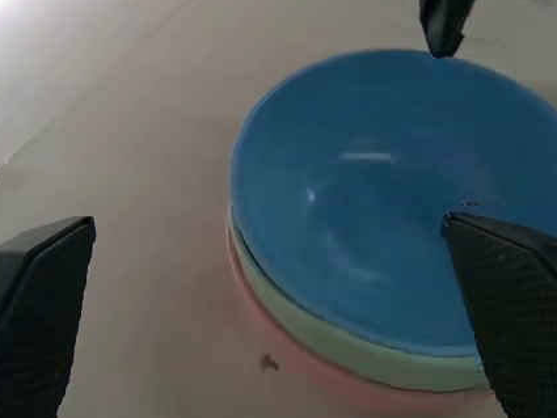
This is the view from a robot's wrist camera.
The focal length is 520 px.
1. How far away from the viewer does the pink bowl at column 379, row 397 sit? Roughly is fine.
9 inches
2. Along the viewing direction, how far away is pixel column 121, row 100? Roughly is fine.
16 inches
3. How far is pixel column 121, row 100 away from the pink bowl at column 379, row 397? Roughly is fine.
11 inches
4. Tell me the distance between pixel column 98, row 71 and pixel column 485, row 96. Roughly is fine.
12 inches
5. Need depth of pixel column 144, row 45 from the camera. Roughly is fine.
18 inches
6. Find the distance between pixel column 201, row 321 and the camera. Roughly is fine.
10 inches
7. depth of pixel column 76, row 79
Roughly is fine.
17 inches
